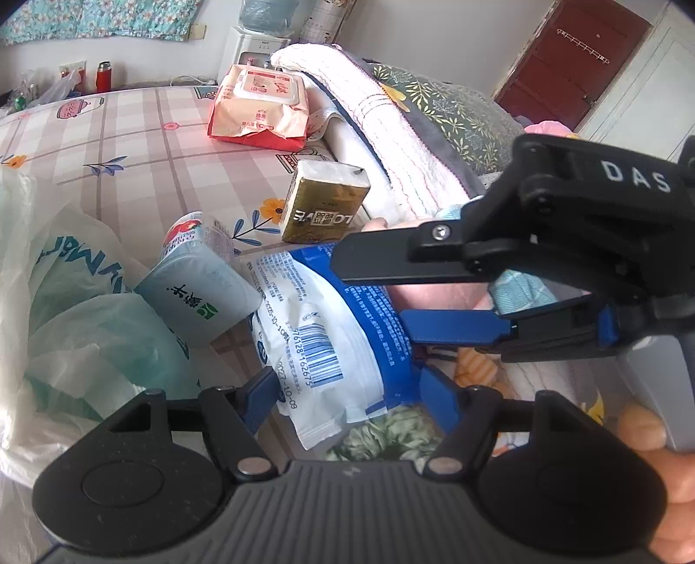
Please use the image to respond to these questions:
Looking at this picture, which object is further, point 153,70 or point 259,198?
point 153,70

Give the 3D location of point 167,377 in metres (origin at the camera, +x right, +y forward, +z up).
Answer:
(-0.077, 0.119, -0.033)

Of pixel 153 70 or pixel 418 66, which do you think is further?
pixel 418 66

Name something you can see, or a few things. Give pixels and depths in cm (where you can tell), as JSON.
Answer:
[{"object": "yogurt cup", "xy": [196, 234]}, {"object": "gold tissue pack", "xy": [326, 208], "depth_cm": 23.3}, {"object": "red wet-wipe pack", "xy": [261, 109], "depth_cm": 29.1}, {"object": "floral quilt", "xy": [437, 119], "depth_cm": 39.1}, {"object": "pink plush toy", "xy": [435, 291]}, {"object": "pale green pack", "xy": [204, 300]}]

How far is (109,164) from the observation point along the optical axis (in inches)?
9.29

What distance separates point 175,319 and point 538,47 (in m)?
3.100

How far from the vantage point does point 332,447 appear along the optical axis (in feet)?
0.589

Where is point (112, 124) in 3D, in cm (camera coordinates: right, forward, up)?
(-28.1, 26.7, 20.5)

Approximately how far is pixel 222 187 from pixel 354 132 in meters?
0.185

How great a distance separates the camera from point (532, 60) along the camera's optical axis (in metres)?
1.865

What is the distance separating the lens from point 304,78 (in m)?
0.434

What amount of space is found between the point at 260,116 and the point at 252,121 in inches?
0.41

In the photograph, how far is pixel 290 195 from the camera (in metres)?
0.230

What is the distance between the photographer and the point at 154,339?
0.120 m

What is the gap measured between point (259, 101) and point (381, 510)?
0.358m

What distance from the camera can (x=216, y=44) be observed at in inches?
48.00

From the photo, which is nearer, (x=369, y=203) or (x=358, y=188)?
(x=358, y=188)

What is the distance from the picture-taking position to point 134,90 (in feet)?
1.041
